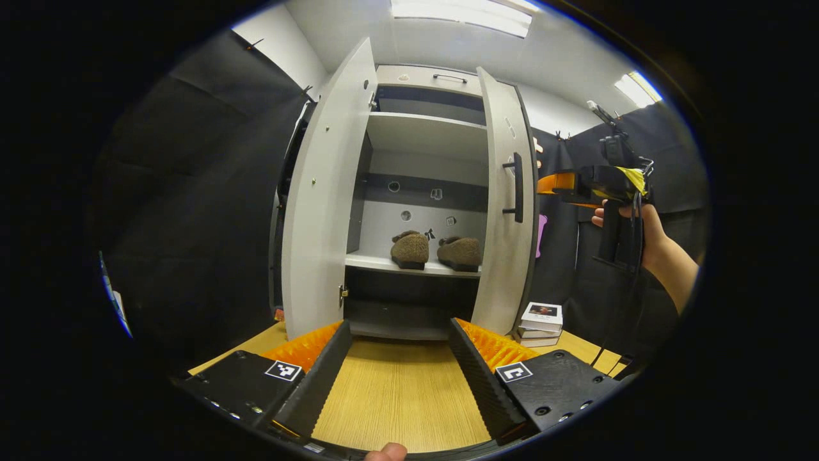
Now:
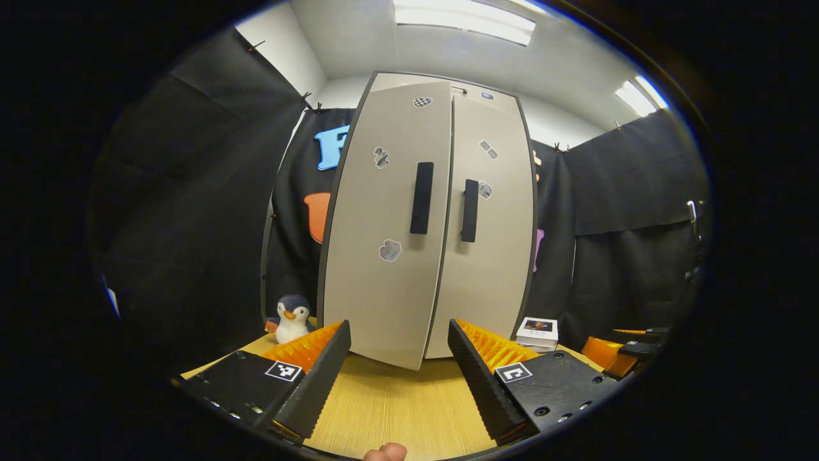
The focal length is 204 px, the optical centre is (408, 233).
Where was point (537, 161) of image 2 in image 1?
[538, 148]
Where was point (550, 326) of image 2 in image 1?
[555, 311]
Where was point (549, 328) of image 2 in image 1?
[554, 312]
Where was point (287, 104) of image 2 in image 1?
[289, 98]
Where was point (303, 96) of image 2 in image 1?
[304, 89]
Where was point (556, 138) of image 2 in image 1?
[557, 126]
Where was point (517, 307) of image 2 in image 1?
[521, 289]
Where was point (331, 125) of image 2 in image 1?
hidden
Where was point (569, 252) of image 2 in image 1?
[572, 238]
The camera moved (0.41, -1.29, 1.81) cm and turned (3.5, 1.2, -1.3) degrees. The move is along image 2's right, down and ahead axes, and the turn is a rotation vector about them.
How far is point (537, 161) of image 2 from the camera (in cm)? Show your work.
Same point in image 1: (538, 148)
Lens distortion: too large to triangulate
Depth by eye ≈ 99.2 cm
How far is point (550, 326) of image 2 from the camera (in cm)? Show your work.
Same point in image 1: (555, 311)
Lens distortion: too large to triangulate
Depth by eye ≈ 58.2 cm
